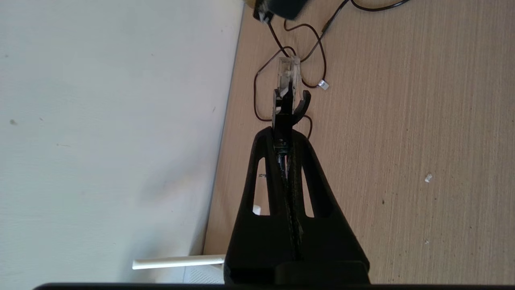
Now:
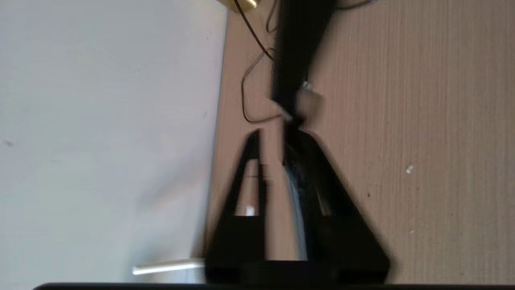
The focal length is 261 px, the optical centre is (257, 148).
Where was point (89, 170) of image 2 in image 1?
[94, 158]
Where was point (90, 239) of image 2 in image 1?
[90, 229]
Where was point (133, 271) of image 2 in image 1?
[133, 266]
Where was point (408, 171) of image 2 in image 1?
[426, 180]
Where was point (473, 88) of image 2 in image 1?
[500, 100]
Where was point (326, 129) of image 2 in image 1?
[341, 133]
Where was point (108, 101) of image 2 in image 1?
[118, 87]
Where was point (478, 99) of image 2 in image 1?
[506, 112]
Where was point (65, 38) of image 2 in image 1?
[79, 18]
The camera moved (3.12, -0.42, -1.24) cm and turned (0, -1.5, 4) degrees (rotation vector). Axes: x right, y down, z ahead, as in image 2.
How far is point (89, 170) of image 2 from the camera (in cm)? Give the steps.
In image 1: (94, 158)
Lens distortion: small
Corrected for the turn = (94, 158) rotated by (0, 1.5, -4) degrees = (104, 169)
Disparity in x = 104 − 89 = 15 px
Pixels from centre = 104 − 257 = -153 px
Depth = (focal length × move right − pixels from centre × move ahead) / disparity = (261 × 3.12 − (-153) × (-1.24)) / 15 = (814.32 − 189.72) / 15 = 624.6 / 15 = 41.6 cm
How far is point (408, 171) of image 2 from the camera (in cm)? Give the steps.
In image 1: (426, 180)
Lens distortion: small
Corrected for the turn = (426, 180) rotated by (0, 1.5, -4) degrees = (438, 168)
Disparity in x = 438 − 408 = 30 px
Pixels from centre = 438 − 257 = 181 px
Depth = (focal length × move right − pixels from centre × move ahead) / disparity = (261 × 3.12 − 181 × (-1.24)) / 30 = (814.32 − (-224.44)) / 30 = 1038.76 / 30 = 34.6 cm
